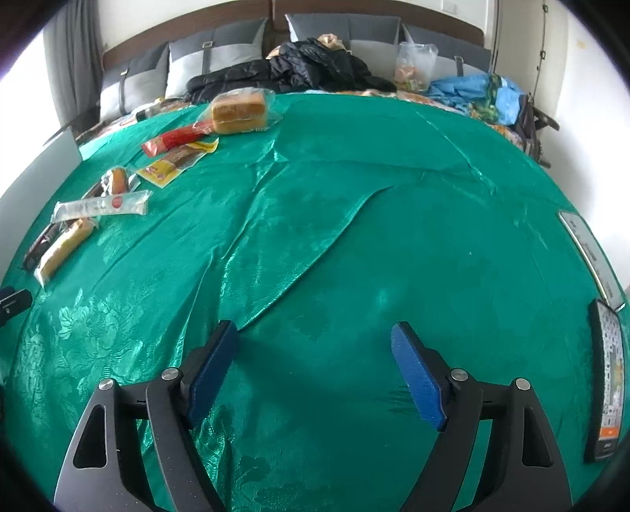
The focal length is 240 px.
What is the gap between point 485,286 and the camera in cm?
13.4

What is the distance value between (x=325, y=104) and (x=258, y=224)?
1.105 ft

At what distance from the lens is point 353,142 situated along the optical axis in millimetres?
263

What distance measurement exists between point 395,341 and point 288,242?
92 millimetres

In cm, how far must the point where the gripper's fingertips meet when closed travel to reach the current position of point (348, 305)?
2.3

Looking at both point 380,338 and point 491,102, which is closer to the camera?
point 380,338

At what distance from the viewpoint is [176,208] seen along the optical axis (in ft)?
0.623

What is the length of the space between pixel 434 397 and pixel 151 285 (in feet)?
0.557

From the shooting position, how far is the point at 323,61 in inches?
25.81

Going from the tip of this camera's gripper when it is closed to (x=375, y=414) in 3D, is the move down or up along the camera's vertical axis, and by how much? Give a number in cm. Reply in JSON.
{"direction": "down", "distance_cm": 3.5}

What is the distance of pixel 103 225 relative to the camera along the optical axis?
183mm

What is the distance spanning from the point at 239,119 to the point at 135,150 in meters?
0.216

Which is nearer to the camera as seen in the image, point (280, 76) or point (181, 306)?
point (181, 306)

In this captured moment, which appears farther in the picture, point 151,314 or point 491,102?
point 491,102

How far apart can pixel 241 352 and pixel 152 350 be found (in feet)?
0.182

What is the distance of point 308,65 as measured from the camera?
26.48 inches

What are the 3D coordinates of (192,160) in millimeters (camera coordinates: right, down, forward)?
(-142, -120, 247)

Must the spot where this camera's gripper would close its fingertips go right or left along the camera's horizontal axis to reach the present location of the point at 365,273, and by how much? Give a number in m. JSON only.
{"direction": "right", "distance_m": 0.031}

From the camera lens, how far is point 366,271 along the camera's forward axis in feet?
0.475

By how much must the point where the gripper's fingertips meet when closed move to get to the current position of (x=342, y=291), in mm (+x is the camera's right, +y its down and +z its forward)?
(16, -19, 7)

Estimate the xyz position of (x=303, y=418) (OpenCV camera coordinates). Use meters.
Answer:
(-0.004, 0.071, 0.094)

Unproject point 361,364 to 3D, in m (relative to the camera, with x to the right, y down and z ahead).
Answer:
(0.024, 0.050, 0.110)

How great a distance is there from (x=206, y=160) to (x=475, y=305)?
29.2 cm

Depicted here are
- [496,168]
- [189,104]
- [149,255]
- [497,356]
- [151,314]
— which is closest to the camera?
[497,356]

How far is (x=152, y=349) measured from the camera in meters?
0.111

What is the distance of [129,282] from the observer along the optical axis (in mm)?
140

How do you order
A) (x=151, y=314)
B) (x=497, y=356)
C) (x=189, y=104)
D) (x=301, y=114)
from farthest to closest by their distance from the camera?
(x=189, y=104) > (x=301, y=114) > (x=151, y=314) > (x=497, y=356)
